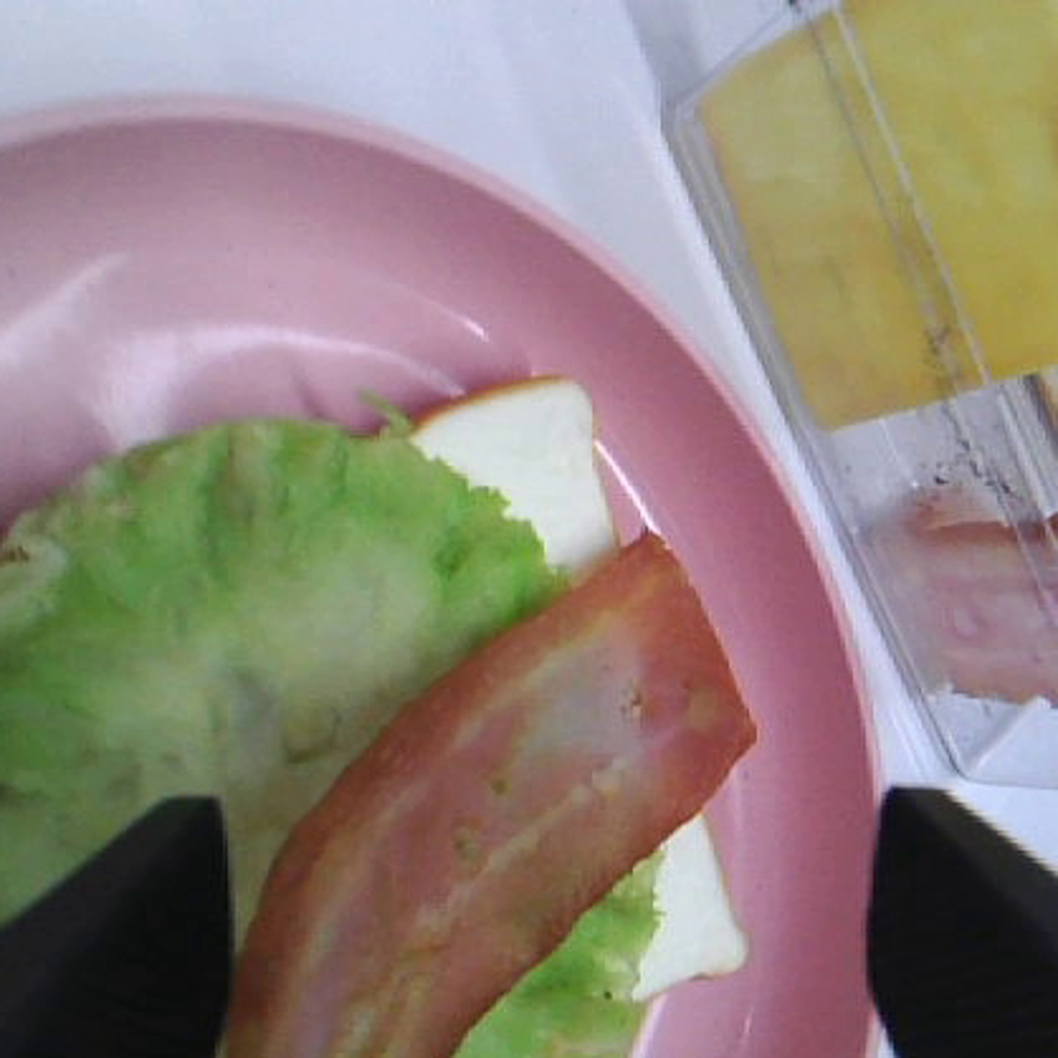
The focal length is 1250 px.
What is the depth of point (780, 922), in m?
0.236
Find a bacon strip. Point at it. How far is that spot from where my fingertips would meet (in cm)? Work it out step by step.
Where the fingertips would meet: pixel (546, 881), depth: about 12.1 cm
Bacon strip: pixel (520, 785), depth: about 17.9 cm
Forward = object depth - fingertip depth = 17.9 - 12.1 = 5.8 cm
Right of the fingertips: about -0.4 cm
Down from the fingertips: about 0.2 cm
Straight-line distance = sqrt(forward^2 + right^2 + down^2) = sqrt(5.8^2 + (-0.4)^2 + 0.2^2) = 5.8 cm
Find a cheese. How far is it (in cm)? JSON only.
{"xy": [983, 87], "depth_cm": 22.7}
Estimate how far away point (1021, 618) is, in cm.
27.0
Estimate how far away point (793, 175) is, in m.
0.263
